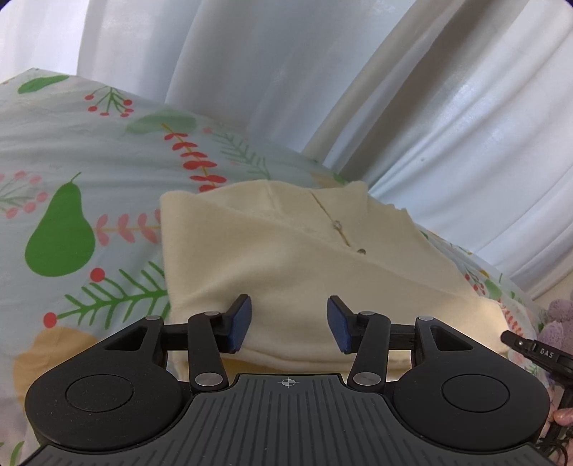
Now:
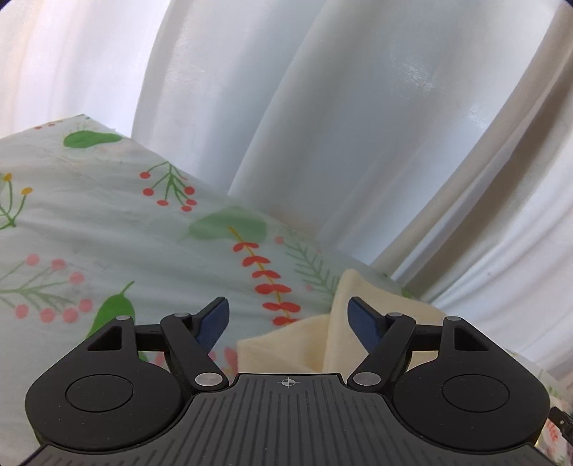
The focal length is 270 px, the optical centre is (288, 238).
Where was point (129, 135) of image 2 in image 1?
[74, 72]
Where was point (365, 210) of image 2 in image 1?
[288, 100]
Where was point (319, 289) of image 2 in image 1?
[244, 165]
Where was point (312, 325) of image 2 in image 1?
[235, 190]
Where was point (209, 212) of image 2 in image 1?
[144, 115]
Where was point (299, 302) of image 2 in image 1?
[224, 174]
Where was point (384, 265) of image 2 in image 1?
[313, 151]
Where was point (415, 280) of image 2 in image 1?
[348, 167]
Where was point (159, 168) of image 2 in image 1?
[101, 90]
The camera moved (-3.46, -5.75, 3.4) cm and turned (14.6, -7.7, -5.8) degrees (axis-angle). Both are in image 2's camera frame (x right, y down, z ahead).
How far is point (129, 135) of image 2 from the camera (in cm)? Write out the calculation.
Same point in image 1: (74, 72)
Lens distortion: too large to triangulate
Estimated depth ≈ 31.0 cm
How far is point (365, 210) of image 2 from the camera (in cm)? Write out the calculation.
Same point in image 1: (288, 100)
Lens distortion: too large to triangulate
Estimated depth ≈ 31.5 cm
